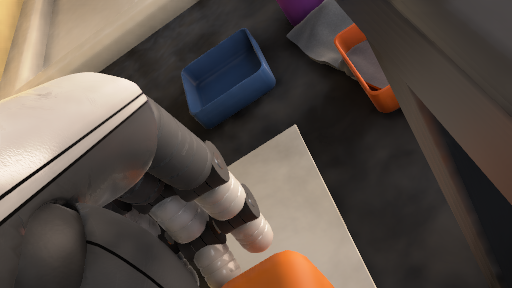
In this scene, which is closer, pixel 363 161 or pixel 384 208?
pixel 384 208

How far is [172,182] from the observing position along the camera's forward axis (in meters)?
0.209

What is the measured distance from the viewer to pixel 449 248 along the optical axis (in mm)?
332

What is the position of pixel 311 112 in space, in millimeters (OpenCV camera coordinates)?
(56, -32, 483)

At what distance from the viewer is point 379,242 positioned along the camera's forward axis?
1.187 ft

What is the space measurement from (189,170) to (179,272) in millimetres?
94

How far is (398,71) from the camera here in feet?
0.358

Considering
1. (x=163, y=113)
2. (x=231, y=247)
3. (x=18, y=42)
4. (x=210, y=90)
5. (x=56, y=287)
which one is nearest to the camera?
(x=56, y=287)

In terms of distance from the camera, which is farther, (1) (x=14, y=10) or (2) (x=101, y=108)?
(1) (x=14, y=10)

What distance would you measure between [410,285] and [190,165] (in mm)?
205

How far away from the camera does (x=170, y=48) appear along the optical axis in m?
0.723

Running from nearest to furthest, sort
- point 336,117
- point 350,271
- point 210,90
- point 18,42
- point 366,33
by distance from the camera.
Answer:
point 366,33 < point 350,271 < point 336,117 < point 210,90 < point 18,42

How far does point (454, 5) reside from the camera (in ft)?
0.213

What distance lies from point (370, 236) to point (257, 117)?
7.97 inches

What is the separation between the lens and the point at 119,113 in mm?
143

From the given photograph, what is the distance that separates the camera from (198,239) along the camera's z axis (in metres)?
0.254

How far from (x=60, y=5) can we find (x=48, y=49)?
0.642ft

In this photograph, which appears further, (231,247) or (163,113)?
(231,247)

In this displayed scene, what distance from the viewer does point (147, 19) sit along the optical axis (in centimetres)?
77.2

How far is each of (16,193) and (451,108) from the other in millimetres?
82

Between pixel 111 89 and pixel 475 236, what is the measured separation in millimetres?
160

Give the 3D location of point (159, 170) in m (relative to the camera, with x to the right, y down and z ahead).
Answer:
(-0.039, 0.011, 0.196)

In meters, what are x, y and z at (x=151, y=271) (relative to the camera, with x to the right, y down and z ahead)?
(-0.023, 0.028, 0.106)
